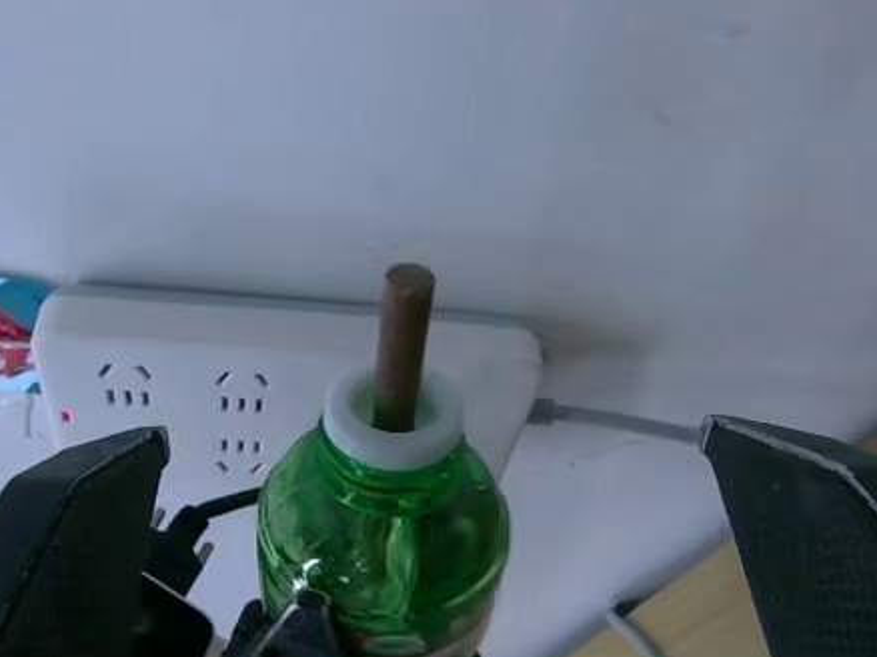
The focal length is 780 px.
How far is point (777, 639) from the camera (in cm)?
8.6
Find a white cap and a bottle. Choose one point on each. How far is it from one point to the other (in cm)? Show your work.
White cap: at (351, 397), depth ≈ 10.3 cm
Bottle: at (387, 521), depth ≈ 10.1 cm
Difference across the image ≈ 1.7 cm
Depth difference = 10.3 − 10.1 = 0.2 cm
Distance = √(difference across the image² + depth difference²) = √(1.7² + 0.2²) = 1.7 cm
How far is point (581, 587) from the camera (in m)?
0.524
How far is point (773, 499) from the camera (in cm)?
8.6
